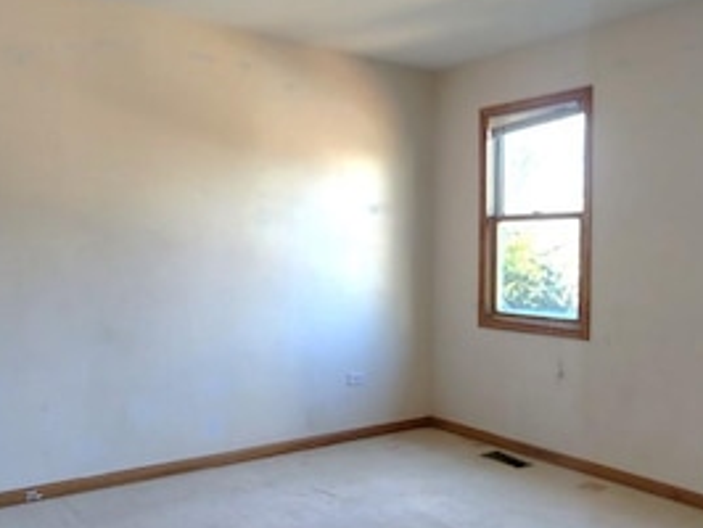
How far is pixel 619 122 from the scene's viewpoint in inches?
162

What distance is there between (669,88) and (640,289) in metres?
1.09

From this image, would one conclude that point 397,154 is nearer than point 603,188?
No

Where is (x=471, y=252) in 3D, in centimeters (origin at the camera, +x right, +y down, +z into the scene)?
(86, -9, 516)

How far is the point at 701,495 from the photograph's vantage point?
145 inches

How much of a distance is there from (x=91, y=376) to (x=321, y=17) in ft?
7.76

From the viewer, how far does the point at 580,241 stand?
14.3ft

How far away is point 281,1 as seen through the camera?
157 inches

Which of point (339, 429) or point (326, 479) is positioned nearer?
point (326, 479)

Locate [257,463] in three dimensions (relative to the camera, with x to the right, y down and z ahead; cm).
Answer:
(-55, 121, 454)

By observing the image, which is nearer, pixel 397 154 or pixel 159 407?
pixel 159 407

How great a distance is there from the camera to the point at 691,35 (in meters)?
3.76

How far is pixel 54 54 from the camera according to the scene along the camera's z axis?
3933 mm

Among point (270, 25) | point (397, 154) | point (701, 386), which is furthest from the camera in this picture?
point (397, 154)

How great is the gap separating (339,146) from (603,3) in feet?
6.21

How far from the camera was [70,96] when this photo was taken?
398 centimetres

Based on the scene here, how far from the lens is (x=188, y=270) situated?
4381 millimetres

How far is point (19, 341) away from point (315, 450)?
191 cm

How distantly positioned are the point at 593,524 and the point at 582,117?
234cm

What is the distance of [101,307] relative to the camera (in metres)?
4.11

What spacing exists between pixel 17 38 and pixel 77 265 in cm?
118

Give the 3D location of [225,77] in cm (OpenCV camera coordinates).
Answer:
(-74, -112, 448)

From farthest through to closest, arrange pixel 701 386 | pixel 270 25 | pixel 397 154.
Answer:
pixel 397 154
pixel 270 25
pixel 701 386
